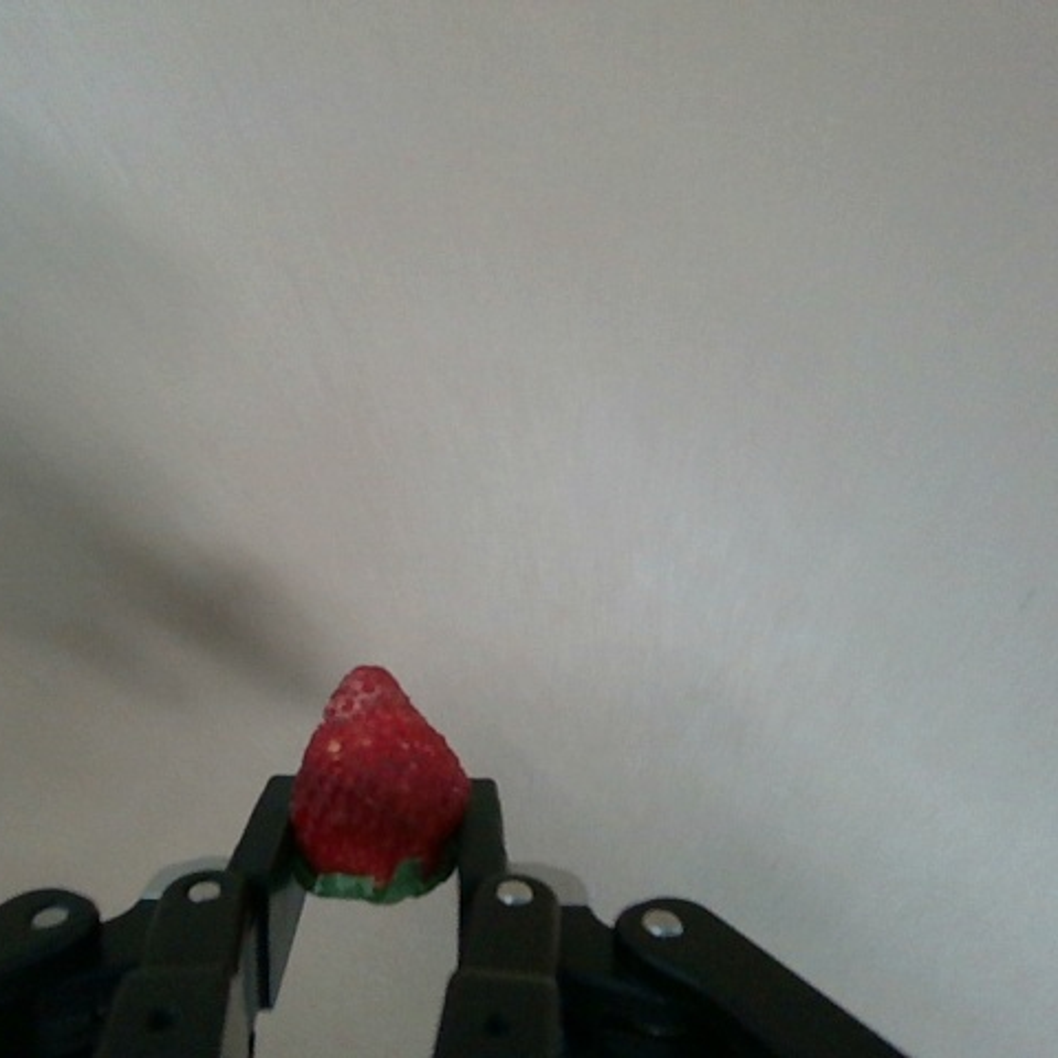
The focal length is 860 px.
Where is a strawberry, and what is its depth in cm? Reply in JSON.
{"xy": [375, 783], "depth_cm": 13.3}
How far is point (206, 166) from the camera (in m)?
0.198
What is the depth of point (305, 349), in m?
0.208
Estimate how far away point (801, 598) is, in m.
0.239
